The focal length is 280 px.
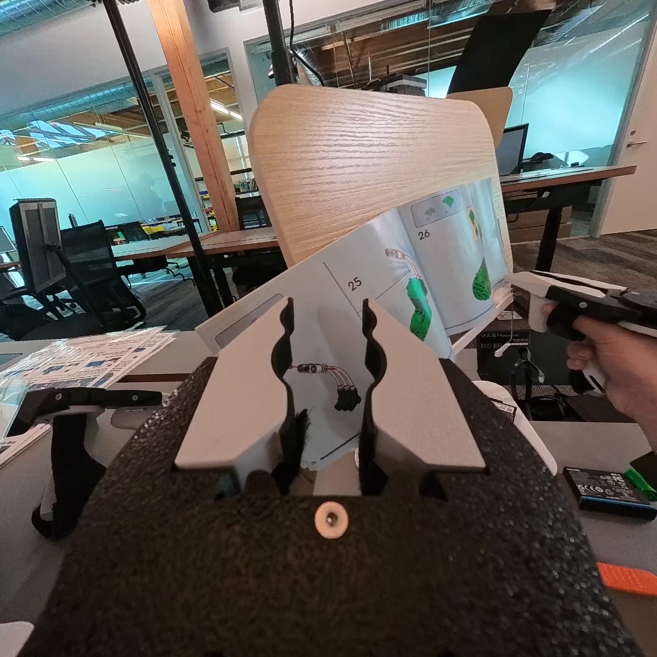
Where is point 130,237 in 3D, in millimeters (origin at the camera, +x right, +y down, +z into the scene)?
(-2979, -1365, 4141)

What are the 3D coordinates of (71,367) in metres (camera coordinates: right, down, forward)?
(-0.494, 0.075, 0.529)

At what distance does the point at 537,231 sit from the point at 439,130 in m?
3.992

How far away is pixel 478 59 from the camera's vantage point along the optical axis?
1.017 m

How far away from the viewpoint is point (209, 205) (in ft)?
13.479

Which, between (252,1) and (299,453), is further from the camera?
(252,1)

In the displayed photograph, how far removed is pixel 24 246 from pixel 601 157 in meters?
4.745

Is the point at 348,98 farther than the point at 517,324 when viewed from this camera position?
No

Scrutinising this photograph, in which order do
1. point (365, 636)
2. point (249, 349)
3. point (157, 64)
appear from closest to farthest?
point (365, 636) < point (249, 349) < point (157, 64)

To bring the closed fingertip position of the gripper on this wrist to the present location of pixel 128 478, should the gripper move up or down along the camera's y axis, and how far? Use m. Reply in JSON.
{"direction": "down", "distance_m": 0.047}

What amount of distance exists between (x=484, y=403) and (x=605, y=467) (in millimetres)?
367

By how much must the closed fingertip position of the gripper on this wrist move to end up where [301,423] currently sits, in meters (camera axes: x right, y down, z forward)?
(-0.018, 0.078, 0.029)

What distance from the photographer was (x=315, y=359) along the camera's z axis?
0.178 metres

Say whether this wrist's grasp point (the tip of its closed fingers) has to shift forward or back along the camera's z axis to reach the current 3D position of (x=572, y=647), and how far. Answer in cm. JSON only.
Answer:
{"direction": "back", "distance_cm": 11.5}

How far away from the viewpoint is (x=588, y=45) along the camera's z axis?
259.2cm

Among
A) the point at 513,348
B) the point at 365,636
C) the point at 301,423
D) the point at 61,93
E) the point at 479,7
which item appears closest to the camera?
the point at 365,636

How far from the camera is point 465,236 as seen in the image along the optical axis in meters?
0.268

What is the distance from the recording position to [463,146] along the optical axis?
298 mm

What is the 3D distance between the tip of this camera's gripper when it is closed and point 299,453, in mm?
106

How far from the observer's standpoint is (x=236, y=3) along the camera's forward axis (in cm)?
267.2

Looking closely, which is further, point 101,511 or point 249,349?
point 249,349

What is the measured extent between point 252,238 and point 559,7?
3572 mm

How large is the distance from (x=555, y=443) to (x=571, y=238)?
4142mm

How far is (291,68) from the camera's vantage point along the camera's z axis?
36.7 cm

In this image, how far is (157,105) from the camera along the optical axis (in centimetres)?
354.9

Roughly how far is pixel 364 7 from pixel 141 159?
10.673 feet

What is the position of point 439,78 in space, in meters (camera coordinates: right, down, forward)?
(1.160, -2.624, 2.889)
